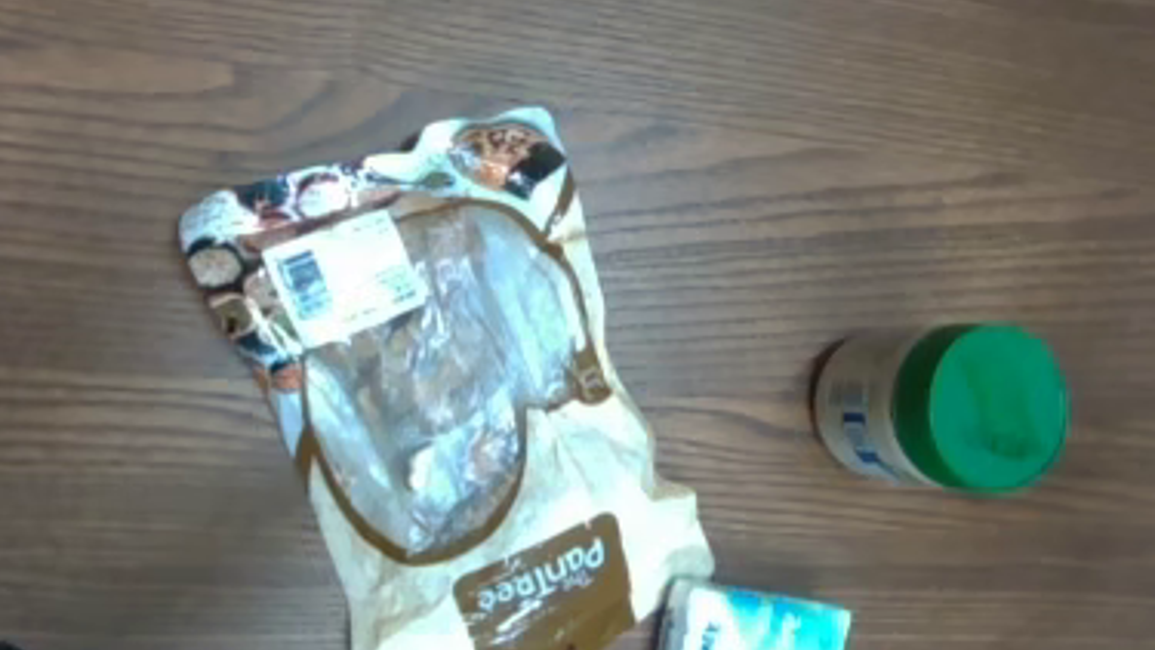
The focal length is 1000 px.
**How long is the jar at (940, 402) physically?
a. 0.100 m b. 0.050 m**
a. 0.100 m

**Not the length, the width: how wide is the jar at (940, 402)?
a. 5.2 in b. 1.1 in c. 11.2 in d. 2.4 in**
d. 2.4 in

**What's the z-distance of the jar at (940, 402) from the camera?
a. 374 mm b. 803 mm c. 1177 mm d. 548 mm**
a. 374 mm

